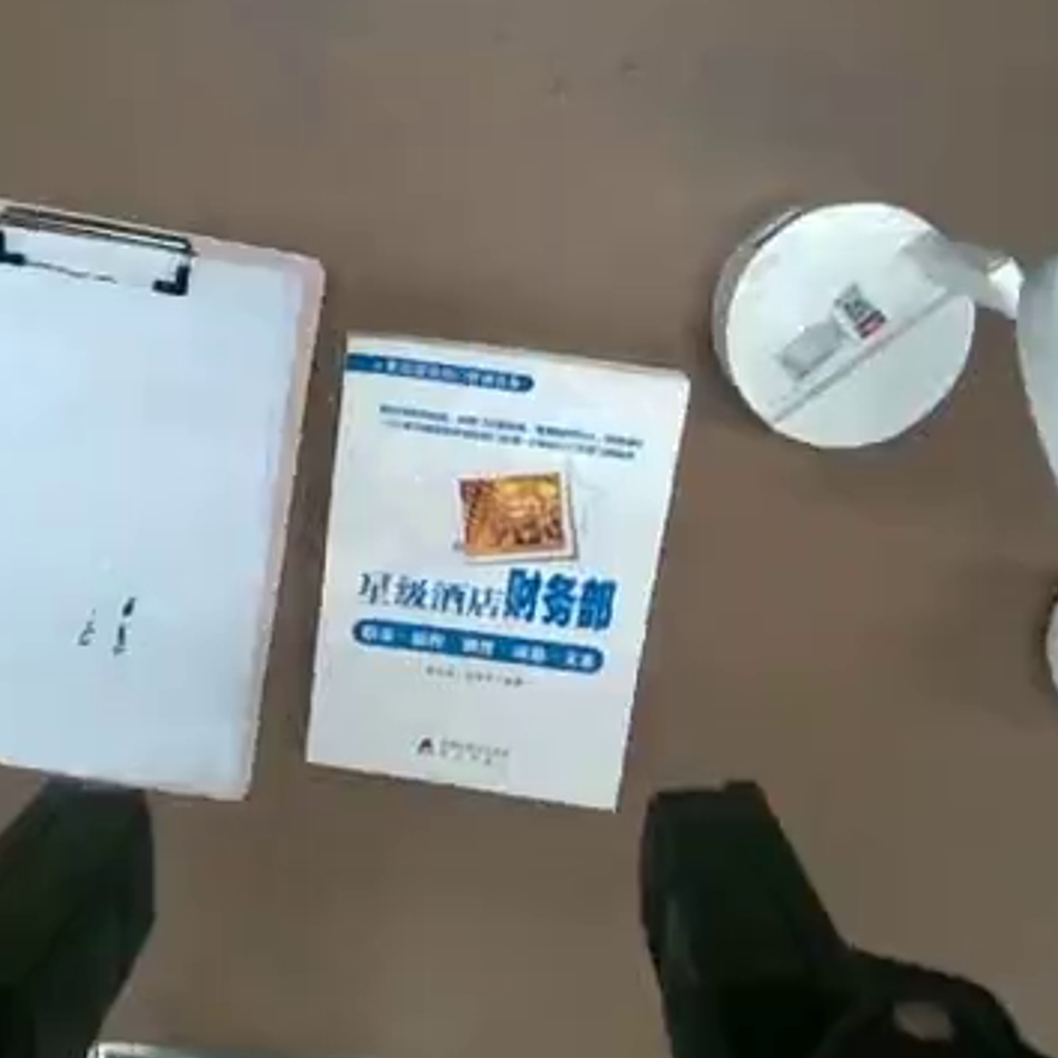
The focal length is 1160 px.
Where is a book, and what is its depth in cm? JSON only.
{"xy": [506, 476], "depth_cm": 58.4}
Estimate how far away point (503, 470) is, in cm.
58.4
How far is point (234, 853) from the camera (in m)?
0.67
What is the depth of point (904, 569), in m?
0.62
